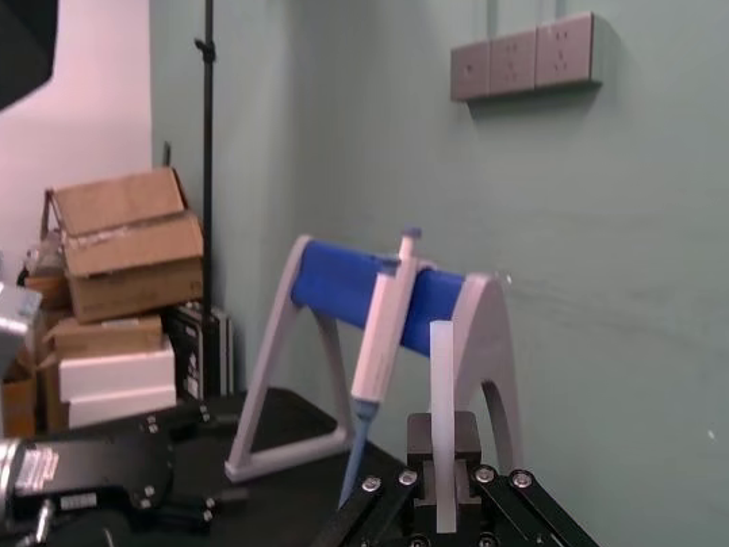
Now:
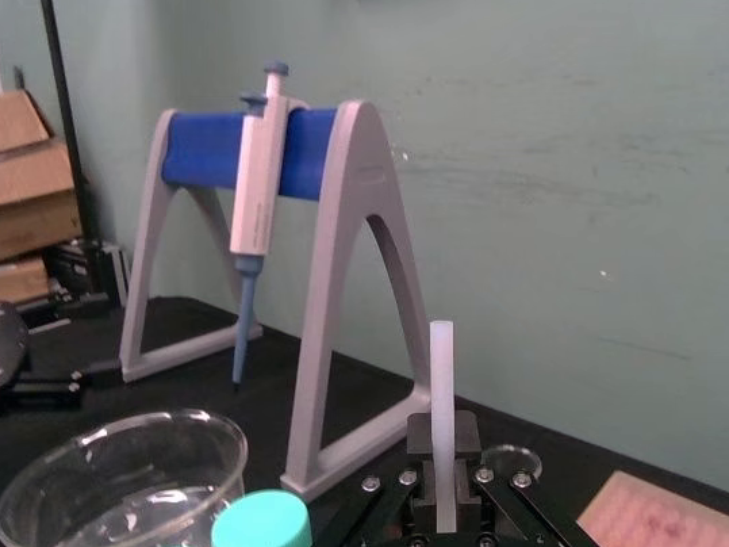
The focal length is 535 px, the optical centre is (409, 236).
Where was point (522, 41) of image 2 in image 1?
[637, 189]
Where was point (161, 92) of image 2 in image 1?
[286, 183]
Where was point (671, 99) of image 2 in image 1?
out of view
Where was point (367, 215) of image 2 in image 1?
[482, 381]
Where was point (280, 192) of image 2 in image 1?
[402, 343]
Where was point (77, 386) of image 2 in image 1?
[210, 514]
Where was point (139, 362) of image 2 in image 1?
[248, 463]
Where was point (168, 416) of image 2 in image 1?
out of view
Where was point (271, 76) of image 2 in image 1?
[405, 238]
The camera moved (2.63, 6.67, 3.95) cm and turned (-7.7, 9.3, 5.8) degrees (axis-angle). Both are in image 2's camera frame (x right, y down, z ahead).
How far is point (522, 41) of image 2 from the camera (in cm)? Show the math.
Match in image 1: (637, 189)
Lens distortion: small
Without the rotation = (637, 189) rotated by (7.7, -9.3, -5.8) degrees = (535, 102)
Parallax in y = 102 − 41 = 61 px
Pixels from centre = 102 − 236 = -134 px
Depth = (focal length × move down − pixels from centre × move ahead) ÷ parallax = (535 × 6.67 − (-134) × 3.95) ÷ 61 = (3568.45 − (-529.3)) ÷ 61 = 4097.75 ÷ 61 = 67.2 cm
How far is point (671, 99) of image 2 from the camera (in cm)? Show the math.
Match in image 1: out of view, so can't triangulate
Depth ≈ 57.5 cm
